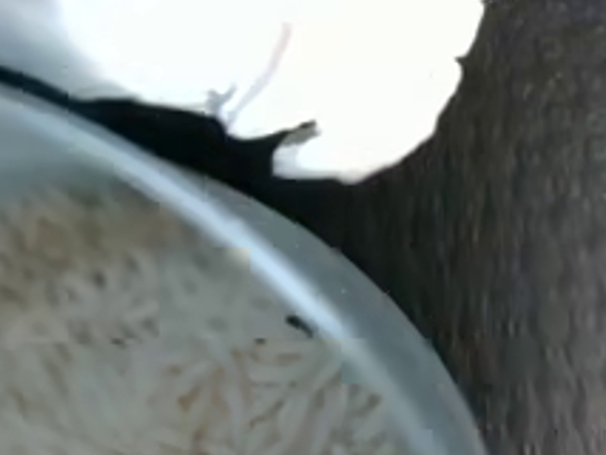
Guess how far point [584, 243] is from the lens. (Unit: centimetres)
~12.3 cm
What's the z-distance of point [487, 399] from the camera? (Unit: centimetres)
~12.7 cm
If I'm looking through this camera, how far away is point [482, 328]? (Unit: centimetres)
~12.6 cm
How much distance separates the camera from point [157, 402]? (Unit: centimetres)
~12.4 cm
